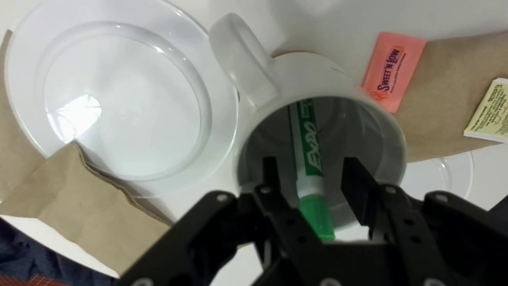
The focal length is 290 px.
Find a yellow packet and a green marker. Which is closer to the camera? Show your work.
Yellow packet: pixel (490, 111), depth ≈ 25.6 cm
Green marker: pixel (310, 159), depth ≈ 18.0 cm
Depths: 18.0 < 25.6
Closer to the camera: green marker
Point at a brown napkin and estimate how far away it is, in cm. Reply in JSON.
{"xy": [444, 118], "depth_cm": 26.0}
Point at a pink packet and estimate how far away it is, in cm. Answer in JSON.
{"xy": [393, 71], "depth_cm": 23.7}
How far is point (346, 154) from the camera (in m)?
0.20
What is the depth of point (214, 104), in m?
0.24
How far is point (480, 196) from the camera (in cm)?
31.0
